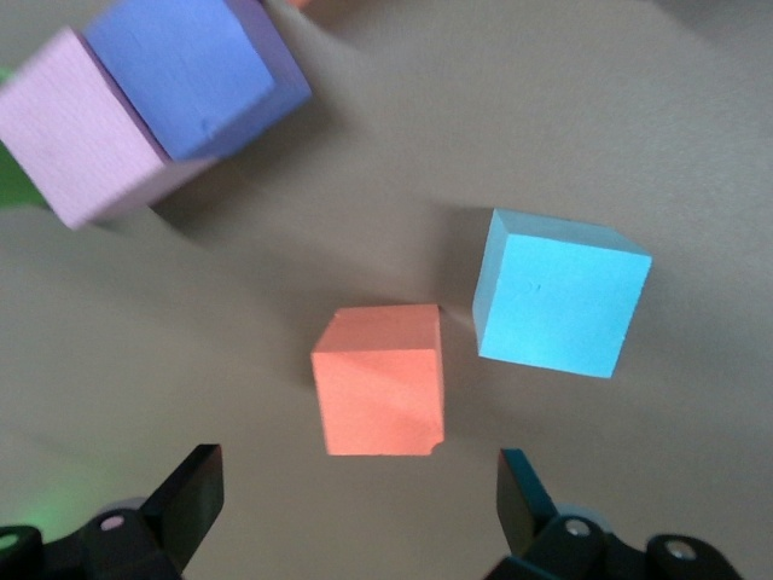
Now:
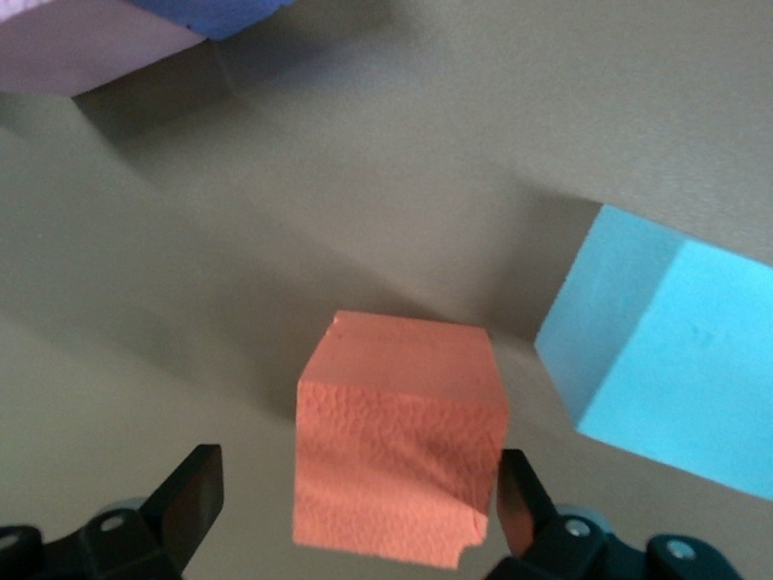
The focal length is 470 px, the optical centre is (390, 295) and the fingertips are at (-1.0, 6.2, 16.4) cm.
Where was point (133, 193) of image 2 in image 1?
[195, 257]
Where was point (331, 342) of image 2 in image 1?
[333, 329]
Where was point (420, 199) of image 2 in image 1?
[376, 227]
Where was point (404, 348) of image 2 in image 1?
[378, 325]
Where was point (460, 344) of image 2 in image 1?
[416, 317]
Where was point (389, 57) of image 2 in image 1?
[337, 144]
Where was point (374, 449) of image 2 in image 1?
[365, 387]
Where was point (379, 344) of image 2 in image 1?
[363, 325]
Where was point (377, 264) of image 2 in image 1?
[358, 273]
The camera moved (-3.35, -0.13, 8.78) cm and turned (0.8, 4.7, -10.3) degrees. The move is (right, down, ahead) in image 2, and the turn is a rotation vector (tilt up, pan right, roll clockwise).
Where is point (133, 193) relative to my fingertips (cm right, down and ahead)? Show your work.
In image 1: (195, 257)
Lens distortion: small
Without the rotation = (195, 257) rotated by (-0.8, -4.7, 10.3) degrees = (159, 223)
Parallax in y = 223 - 193 = 30 px
Pixels from centre = 223 - 295 = -72 px
Depth = (focal length × move down - pixels from centre × move ahead) / parallax = (470 × (-0.13) - (-72) × 8.78) / 30 = (-61.1 - (-632.16)) / 30 = 571.06 / 30 = 19.0 cm
Right of the camera = (x - centre x) × depth / focal length = (133 - 390) × 19.0 / 470 = -10.4 cm
Down from the camera = (y - centre y) × depth / focal length = (193 - 295) × 19.0 / 470 = -4.1 cm
Offset = (right, down, depth) - fingertips = (-10.4, -4.1, 19.0) - (-1.0, 6.2, 16.4) = (-9.4, -10.3, 2.6) cm
If I closed now, would that point be between the fingertips? no
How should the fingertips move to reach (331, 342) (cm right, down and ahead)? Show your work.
In image 1: (333, 329)
Lens distortion: small
Without the rotation = (333, 329) rotated by (-0.8, -4.7, 10.3) degrees = (288, 322)
Parallax in x = 288 - 331 = -43 px
Pixels from centre = 288 - 390 = -102 px
Depth = (focal length × move right - pixels from centre × move ahead) / parallax = (470 × (-3.35) - (-102) × 8.78) / (-43) = (-1574.5 - (-895.56)) / (-43) = -678.94 / (-43) = 15.8 cm
Right of the camera = (x - centre x) × depth / focal length = (331 - 390) × 15.8 / 470 = -2.0 cm
Down from the camera = (y - centre y) × depth / focal length = (342 - 295) × 15.8 / 470 = 1.6 cm
Offset = (right, down, depth) - fingertips = (-2.0, 1.6, 15.8) - (-1.0, 6.2, 16.4) = (-1.0, -4.6, -0.6) cm
If I closed now, would that point be between the fingertips? no
